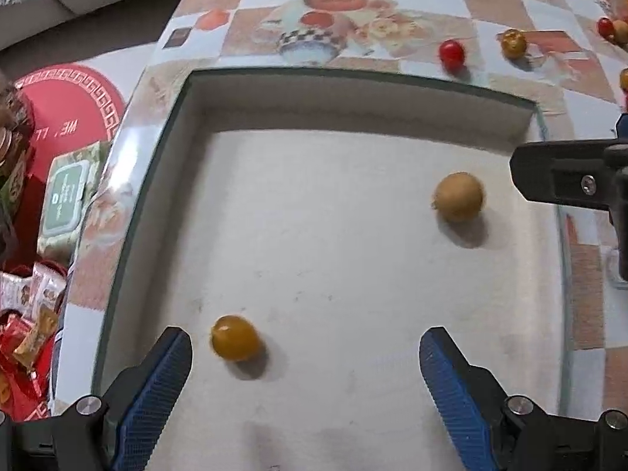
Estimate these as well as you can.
Would you mind estimating how wide the small yellow-orange fruit at (235, 338) is, in inches?
Answer: about 1 inch
Is it the small yellow-orange fruit at (235, 338) or the shallow white tray that's closer to the camera?
Answer: the small yellow-orange fruit
Camera distance of the round brown fruit at (459, 197), in inches?
Answer: about 6 inches
